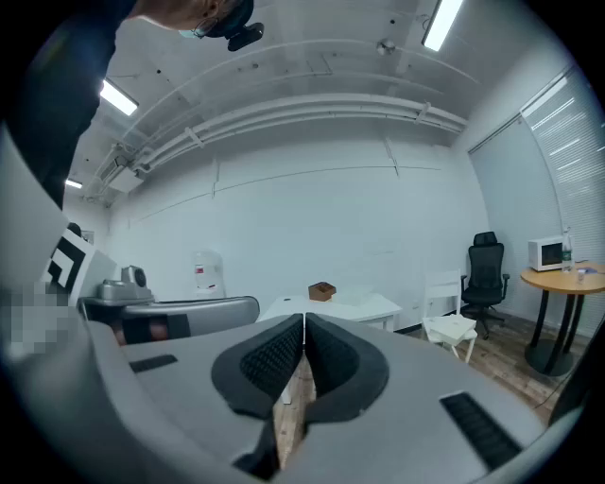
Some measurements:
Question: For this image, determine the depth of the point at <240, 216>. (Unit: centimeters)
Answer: roughly 166.9 cm

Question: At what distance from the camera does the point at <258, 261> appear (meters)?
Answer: roughly 1.607 m

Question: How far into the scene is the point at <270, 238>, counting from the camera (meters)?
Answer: roughly 1.618 m

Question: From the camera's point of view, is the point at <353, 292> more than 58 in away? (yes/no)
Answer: no

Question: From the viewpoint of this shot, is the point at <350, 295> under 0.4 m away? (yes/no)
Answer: no

